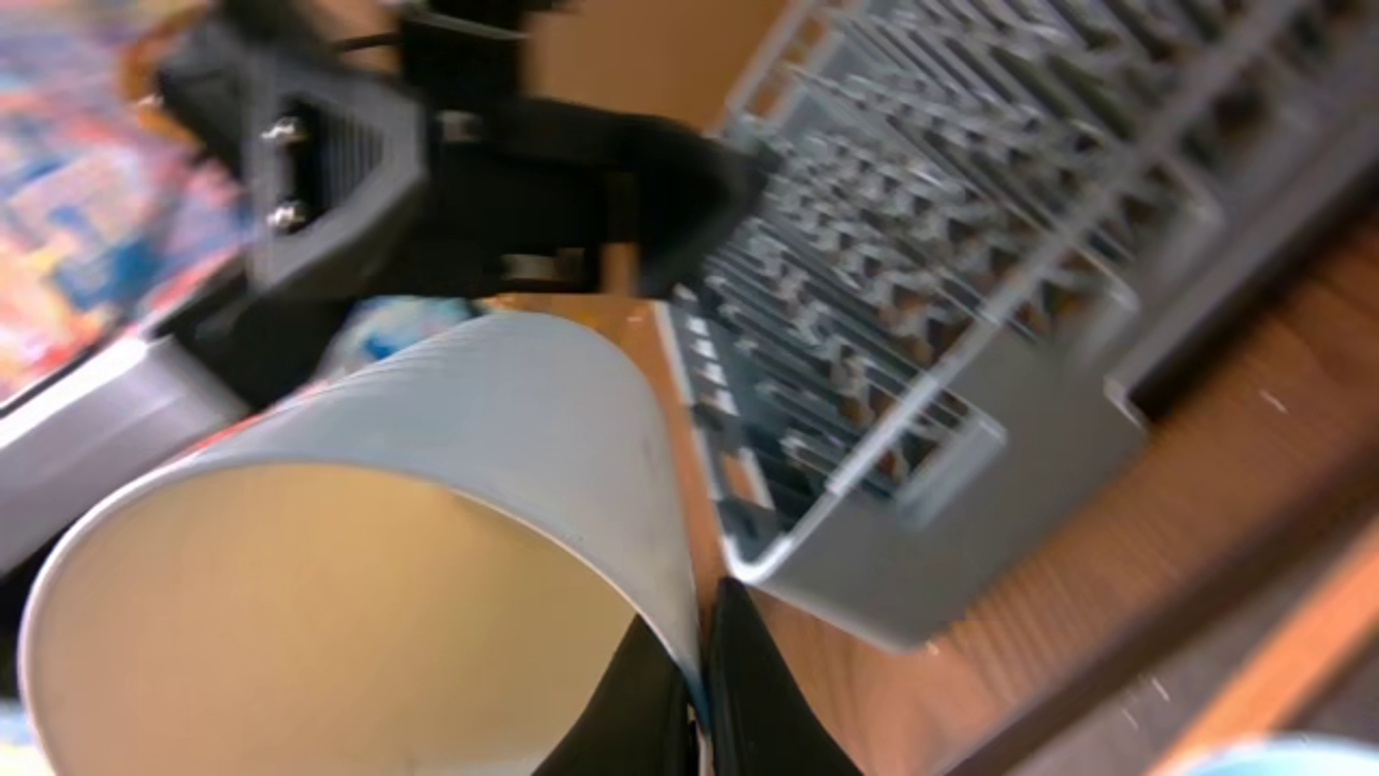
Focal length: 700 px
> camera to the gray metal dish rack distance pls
~42.1 cm
